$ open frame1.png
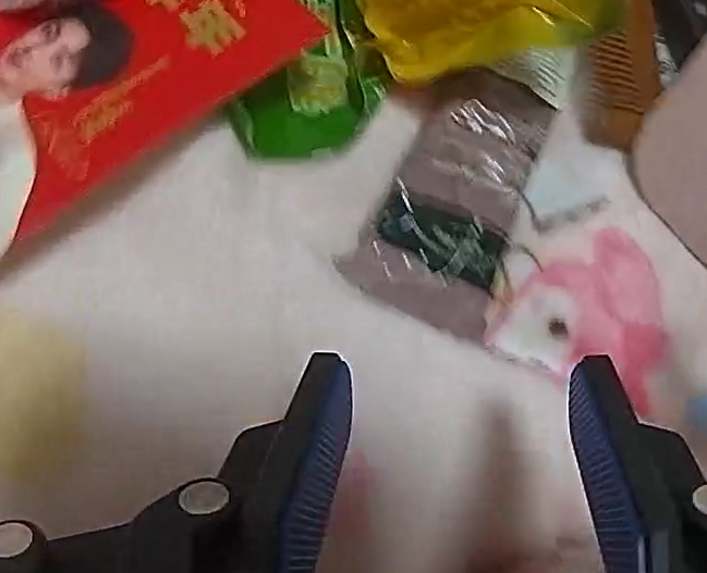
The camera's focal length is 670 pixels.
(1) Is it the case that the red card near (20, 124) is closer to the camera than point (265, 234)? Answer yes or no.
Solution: yes
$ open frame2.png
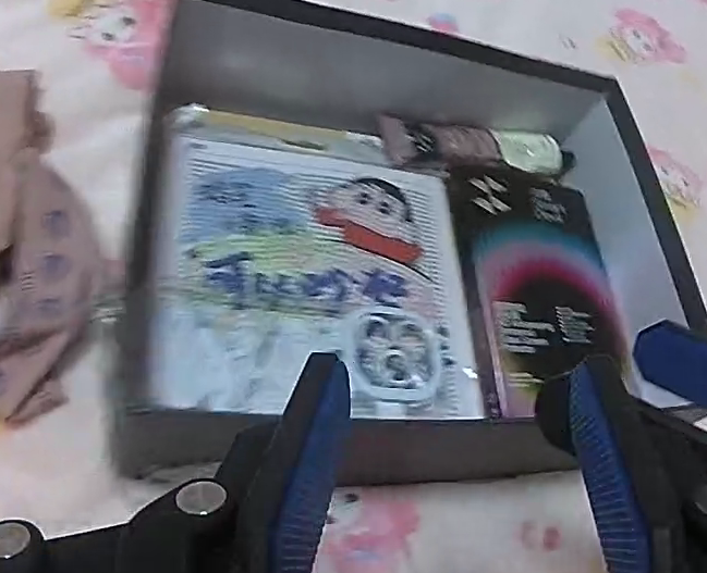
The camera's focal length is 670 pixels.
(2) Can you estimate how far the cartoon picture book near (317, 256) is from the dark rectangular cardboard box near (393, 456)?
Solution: 11.5 centimetres
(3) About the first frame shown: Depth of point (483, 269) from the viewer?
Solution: 18.9 centimetres
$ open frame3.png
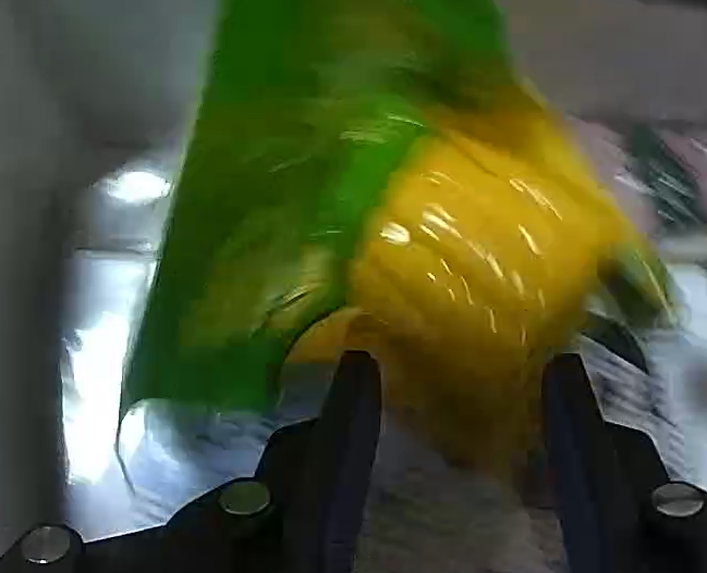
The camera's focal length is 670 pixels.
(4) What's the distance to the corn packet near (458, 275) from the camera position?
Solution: 11.0 centimetres
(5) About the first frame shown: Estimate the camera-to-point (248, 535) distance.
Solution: 8.0 centimetres
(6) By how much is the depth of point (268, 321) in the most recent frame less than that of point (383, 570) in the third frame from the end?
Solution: 4.9 centimetres
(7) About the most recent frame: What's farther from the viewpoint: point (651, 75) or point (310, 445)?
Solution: point (651, 75)
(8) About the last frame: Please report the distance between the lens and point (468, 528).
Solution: 14.7 centimetres
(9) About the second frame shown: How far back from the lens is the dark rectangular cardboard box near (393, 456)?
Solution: 29.8 centimetres
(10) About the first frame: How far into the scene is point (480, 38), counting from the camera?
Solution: 17.2 centimetres
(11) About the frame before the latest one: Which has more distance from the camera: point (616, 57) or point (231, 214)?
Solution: point (616, 57)
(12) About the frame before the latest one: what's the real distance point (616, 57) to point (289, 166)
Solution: 41.5 centimetres
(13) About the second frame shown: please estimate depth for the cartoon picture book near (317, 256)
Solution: 35.4 centimetres
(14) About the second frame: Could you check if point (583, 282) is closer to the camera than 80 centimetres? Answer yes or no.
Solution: yes
